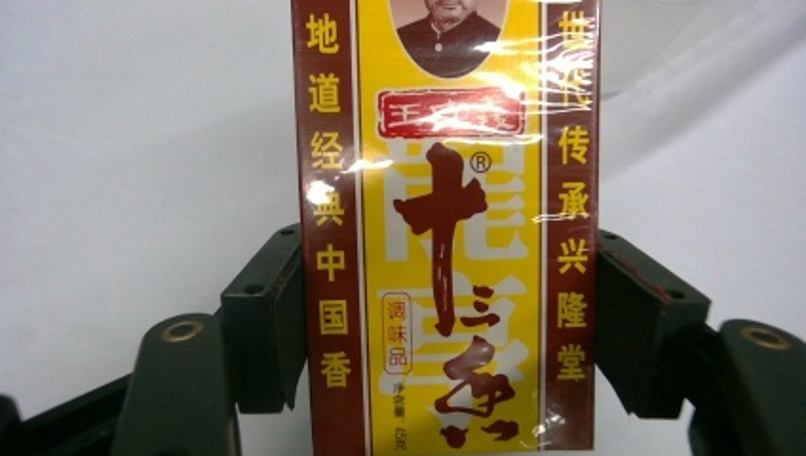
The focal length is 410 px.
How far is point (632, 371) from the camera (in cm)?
7.1
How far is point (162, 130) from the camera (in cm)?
16.8
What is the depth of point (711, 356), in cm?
6.2
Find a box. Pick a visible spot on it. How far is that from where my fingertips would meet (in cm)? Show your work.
Where the fingertips would meet: pixel (438, 255), depth ≈ 11.4 cm
Box: pixel (449, 84), depth ≈ 7.4 cm
Forward = object depth - fingertip depth = 7.4 - 11.4 = -4.0 cm
Right of the fingertips ≈ -0.1 cm
Down from the fingertips ≈ -3.3 cm
Distance = √(forward² + right² + down²) = √((-4.0)² + (-0.1)² + (-3.3)²) = 5.2 cm
